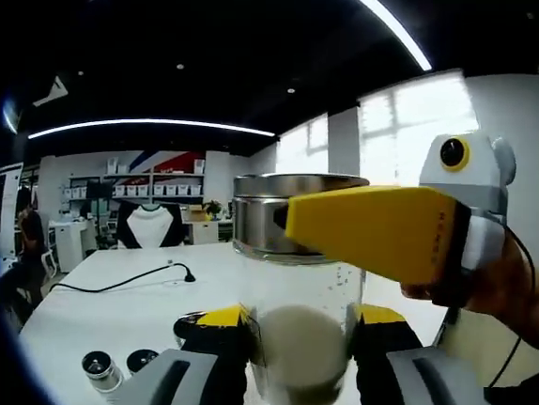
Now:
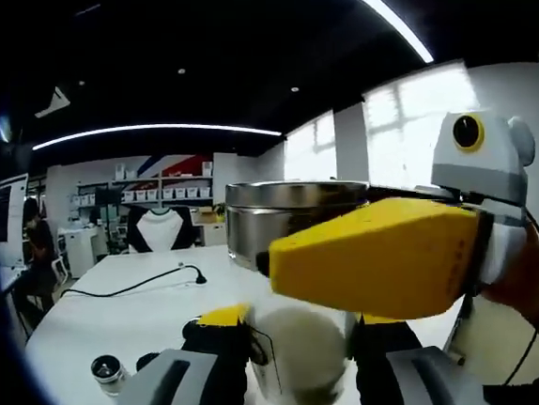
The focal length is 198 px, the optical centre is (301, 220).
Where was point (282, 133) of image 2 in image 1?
[275, 134]
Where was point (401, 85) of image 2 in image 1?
[397, 92]
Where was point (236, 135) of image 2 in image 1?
[230, 134]
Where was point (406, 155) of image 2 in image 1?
[398, 161]
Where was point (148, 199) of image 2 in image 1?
[139, 195]
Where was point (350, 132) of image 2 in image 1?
[344, 136]
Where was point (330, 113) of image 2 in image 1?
[324, 116]
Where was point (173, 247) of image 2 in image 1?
[162, 244]
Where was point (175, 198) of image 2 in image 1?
[165, 195]
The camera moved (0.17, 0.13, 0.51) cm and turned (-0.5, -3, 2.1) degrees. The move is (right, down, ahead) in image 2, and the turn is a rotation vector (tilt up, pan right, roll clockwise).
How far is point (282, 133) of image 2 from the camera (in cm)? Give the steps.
Same point in image 1: (275, 134)
Lens distortion: too large to triangulate
Depth by eye ≈ 408.5 cm
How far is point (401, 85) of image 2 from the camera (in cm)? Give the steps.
Same point in image 1: (397, 92)
Lens distortion: too large to triangulate
Depth by eye ≈ 191.3 cm
